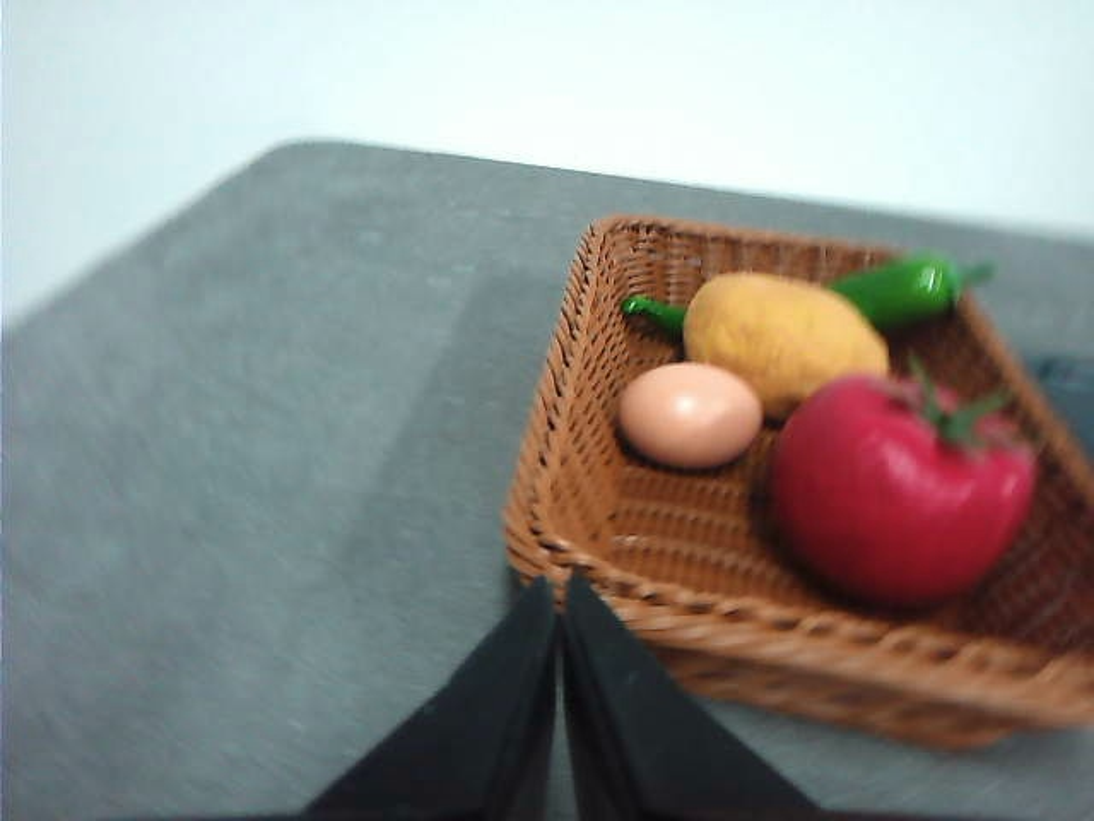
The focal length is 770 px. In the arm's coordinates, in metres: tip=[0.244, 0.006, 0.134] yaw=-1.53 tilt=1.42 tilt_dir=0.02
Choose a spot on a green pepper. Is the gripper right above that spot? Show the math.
Green pepper: pixel (906, 288)
Going straight down, the gripper lands: below the picture
Offset right in the picture ≈ 0.169 m
Offset up in the picture ≈ 0.263 m
Picture right, in the arm's axes = (cos(yaw), sin(yaw)) = (cos(-1.53), sin(-1.53)) = (0.041, -0.999)
Picture up, in the arm's axes = (-sin(yaw), cos(yaw)) = (0.999, 0.041)
Move = offset right × picture right + offset up × picture up = 0.169 × (0.041, -0.999) + 0.263 × (0.999, 0.041) = (0.270, -0.158) m
Goal = tip + move = (0.244, 0.006) + (0.270, -0.158) = (0.514, -0.152) m
Length of the move = √(0.270² + (-0.158)²) = 0.313 m
Lined up (within 0.02 m)? 0.313 ≥ 0.02, so no
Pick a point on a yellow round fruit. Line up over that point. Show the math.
Yellow round fruit: pixel (787, 337)
Going straight down, the gripper lands: below the picture
Offset right in the picture ≈ 0.101 m
Offset up in the picture ≈ 0.212 m
Picture right, in the arm's axes = (cos(yaw), sin(yaw)) = (cos(-1.53), sin(-1.53)) = (0.041, -0.999)
Picture up, in the arm's axes = (-sin(yaw), cos(yaw)) = (0.999, 0.041)
Move = offset right × picture right + offset up × picture up = 0.101 × (0.041, -0.999) + 0.212 × (0.999, 0.041) = (0.216, -0.092) m
Goal = tip + move = (0.244, 0.006) + (0.216, -0.092) = (0.460, -0.086) m
Length of the move = √(0.216² + (-0.092)²) = 0.235 m
Lined up before the move (within 0.02 m)? 0.235 ≥ 0.02, so no
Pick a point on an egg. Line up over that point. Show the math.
Egg: pixel (691, 416)
Going straight down, the gripper lands: below the picture
Offset right in the picture ≈ 0.057 m
Offset up in the picture ≈ 0.172 m
Picture right, in the arm's axes = (cos(yaw), sin(yaw)) = (cos(-1.53), sin(-1.53)) = (0.041, -0.999)
Picture up, in the arm's axes = (-sin(yaw), cos(yaw)) = (0.999, 0.041)
Move = offset right × picture right + offset up × picture up = 0.057 × (0.041, -0.999) + 0.172 × (0.999, 0.041) = (0.174, -0.050) m
Goal = tip + move = (0.244, 0.006) + (0.174, -0.050) = (0.418, -0.044) m
Length of the move = √(0.174² + (-0.050)²) = 0.181 m
Lined up before the move (within 0.02 m)? 0.181 ≥ 0.02, so no
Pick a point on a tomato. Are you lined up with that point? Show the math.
Tomato: pixel (898, 488)
Going straight down, the gripper lands: below the picture
Offset right in the picture ≈ 0.107 m
Offset up in the picture ≈ 0.104 m
Picture right, in the arm's axes = (cos(yaw), sin(yaw)) = (cos(-1.53), sin(-1.53)) = (0.041, -0.999)
Picture up, in the arm's axes = (-sin(yaw), cos(yaw)) = (0.999, 0.041)
Move = offset right × picture right + offset up × picture up = 0.107 × (0.041, -0.999) + 0.104 × (0.999, 0.041) = (0.108, -0.103) m
Goal = tip + move = (0.244, 0.006) + (0.108, -0.103) = (0.352, -0.097) m
Length of the move = √(0.108² + (-0.103)²) = 0.149 m
Lined up (within 0.02 m)? 0.149 ≥ 0.02, so no
